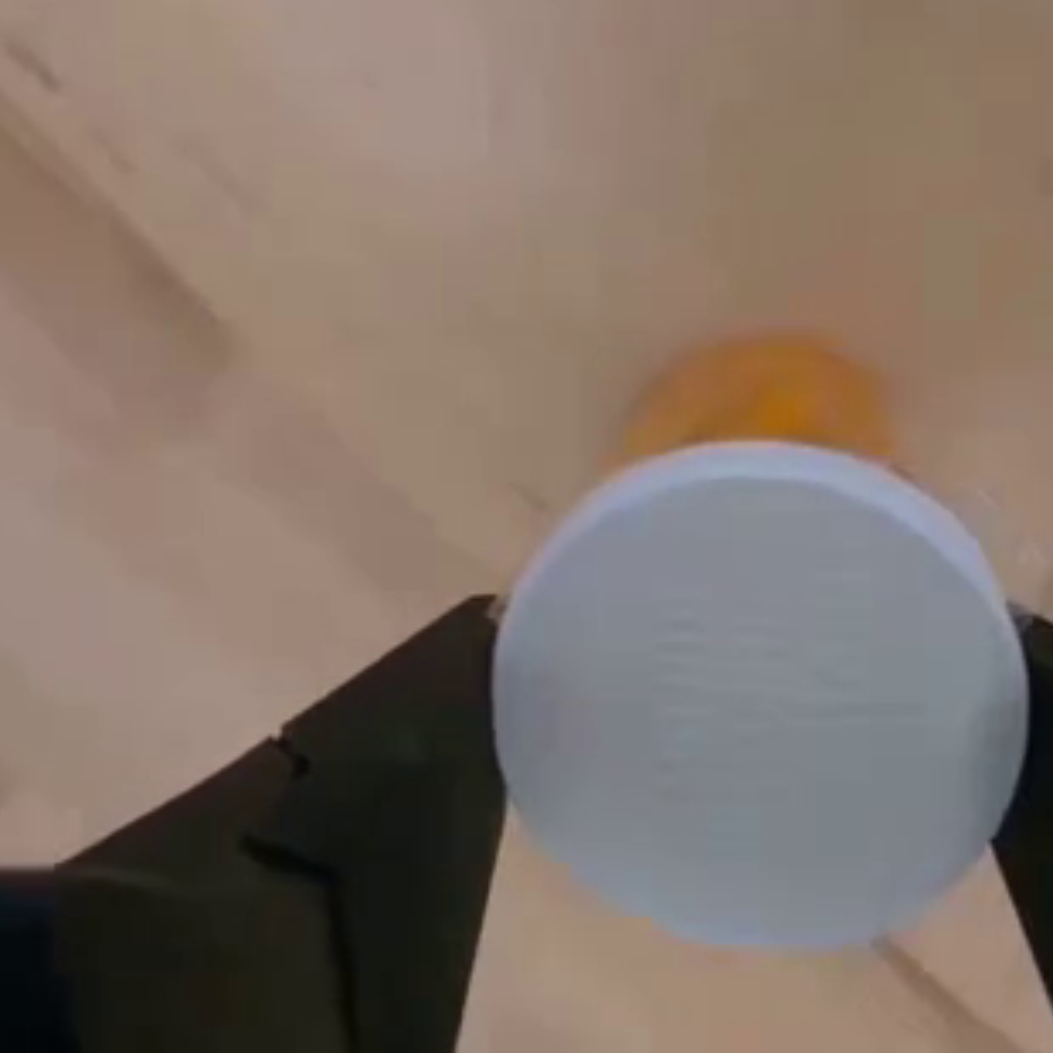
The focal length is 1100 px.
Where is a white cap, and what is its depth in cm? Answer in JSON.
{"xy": [762, 684], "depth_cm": 8.9}
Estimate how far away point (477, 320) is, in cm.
15.5
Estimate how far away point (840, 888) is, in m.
0.093
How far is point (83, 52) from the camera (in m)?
0.150
